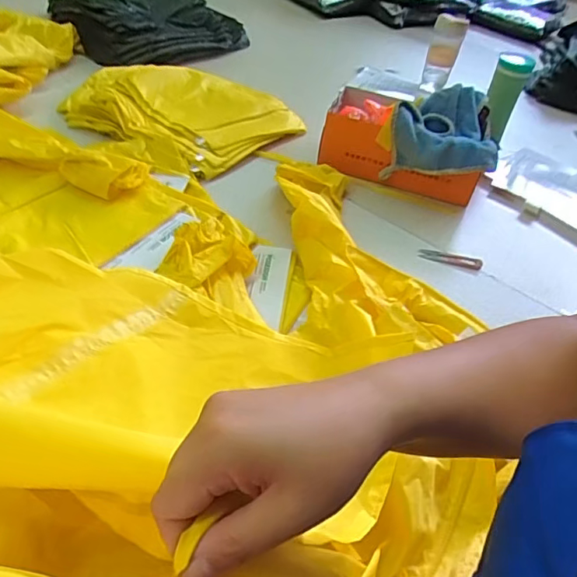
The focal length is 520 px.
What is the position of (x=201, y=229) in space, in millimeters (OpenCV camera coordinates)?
(-124, -85, 746)

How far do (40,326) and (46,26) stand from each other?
3.498ft

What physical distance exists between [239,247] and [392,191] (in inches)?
17.28

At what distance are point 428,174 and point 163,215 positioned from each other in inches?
20.37

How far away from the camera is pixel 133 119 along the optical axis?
3.379 feet

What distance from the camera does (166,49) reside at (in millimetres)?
1347

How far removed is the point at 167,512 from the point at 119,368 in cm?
31.2

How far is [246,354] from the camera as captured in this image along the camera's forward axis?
0.599m

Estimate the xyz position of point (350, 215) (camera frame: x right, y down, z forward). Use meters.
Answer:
(0.113, -0.133, 0.959)

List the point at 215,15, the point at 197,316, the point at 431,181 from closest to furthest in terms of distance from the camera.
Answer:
the point at 197,316, the point at 431,181, the point at 215,15

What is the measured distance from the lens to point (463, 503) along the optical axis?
490 millimetres

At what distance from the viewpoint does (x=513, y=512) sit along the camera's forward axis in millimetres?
239

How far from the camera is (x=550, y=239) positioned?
1.035 m

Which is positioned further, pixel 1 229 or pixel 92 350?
pixel 1 229

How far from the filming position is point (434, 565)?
448 millimetres

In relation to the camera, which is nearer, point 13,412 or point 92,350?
point 13,412

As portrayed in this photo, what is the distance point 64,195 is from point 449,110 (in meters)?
0.798

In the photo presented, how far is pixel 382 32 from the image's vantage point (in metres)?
2.324

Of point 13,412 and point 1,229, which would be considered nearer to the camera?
point 13,412

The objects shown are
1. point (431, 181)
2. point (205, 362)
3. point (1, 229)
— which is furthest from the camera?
point (431, 181)

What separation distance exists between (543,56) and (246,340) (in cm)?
242.3

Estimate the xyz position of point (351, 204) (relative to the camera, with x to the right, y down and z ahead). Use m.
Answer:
(0.120, -0.160, 0.995)

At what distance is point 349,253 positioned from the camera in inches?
28.40
